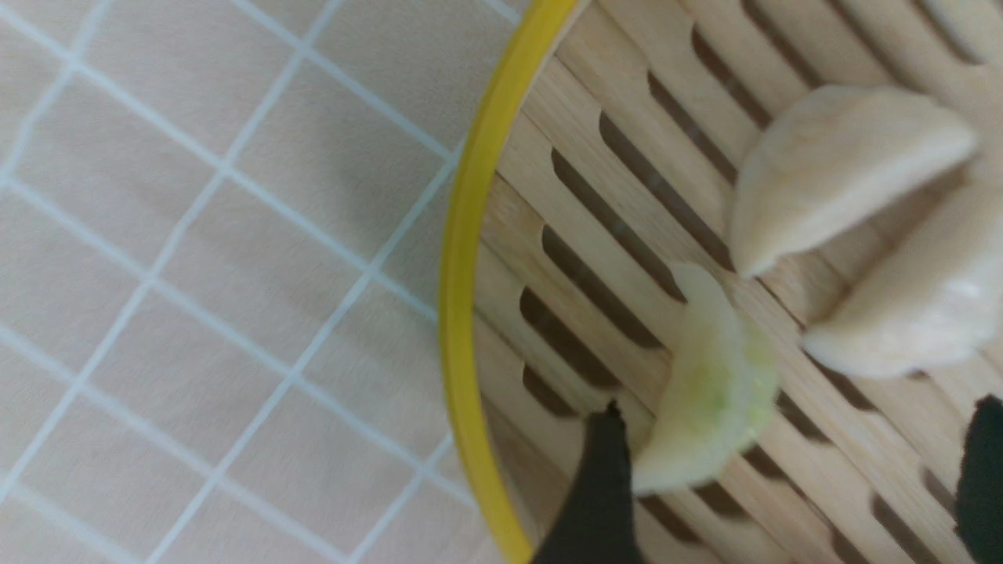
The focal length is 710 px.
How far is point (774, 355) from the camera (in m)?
0.177
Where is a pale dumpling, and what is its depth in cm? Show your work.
Position in the image: (862, 142)
Endpoints: (797, 103), (865, 217)
Apparent size = sqrt((865 - 797)**2 + (217 - 103)**2) = 133 px
True size ~ 3.0 cm
Depth = focal length * true size / apparent size = 710 * 3.0 / 133 = 16.0 cm
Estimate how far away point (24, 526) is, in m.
0.221
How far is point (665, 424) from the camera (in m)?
0.169
